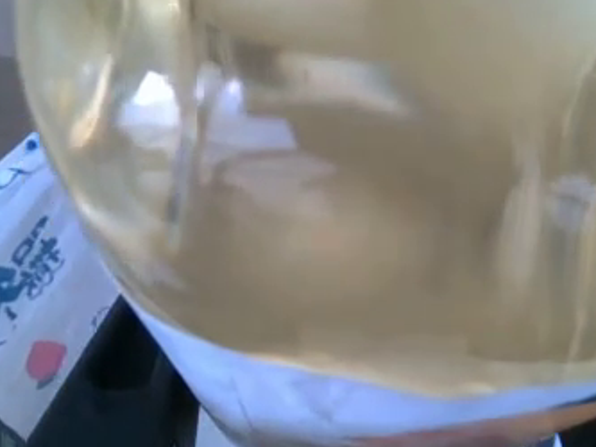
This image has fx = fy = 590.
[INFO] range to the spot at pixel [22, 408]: 34 centimetres
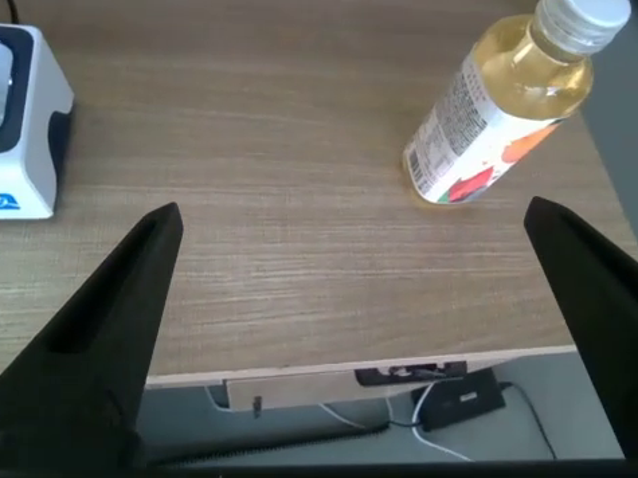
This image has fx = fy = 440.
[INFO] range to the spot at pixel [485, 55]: 25 centimetres
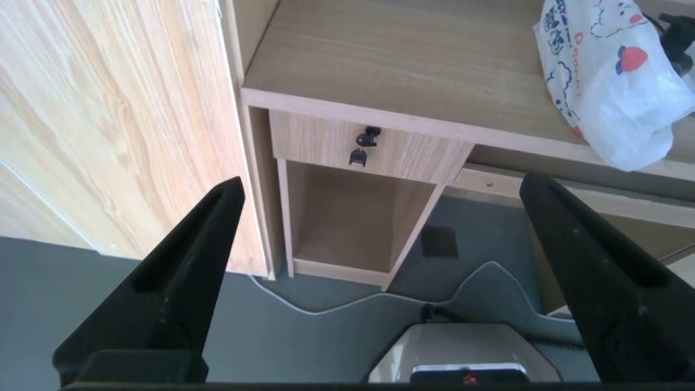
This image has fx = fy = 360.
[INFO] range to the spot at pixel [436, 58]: 52 centimetres
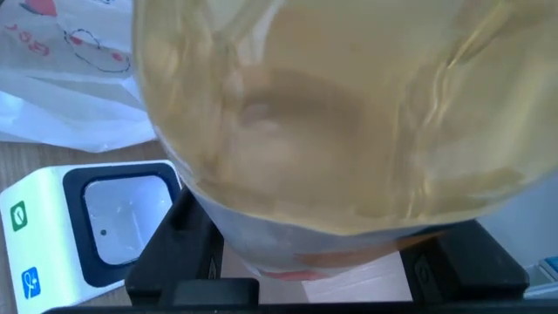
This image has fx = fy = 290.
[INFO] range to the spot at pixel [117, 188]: 22 centimetres
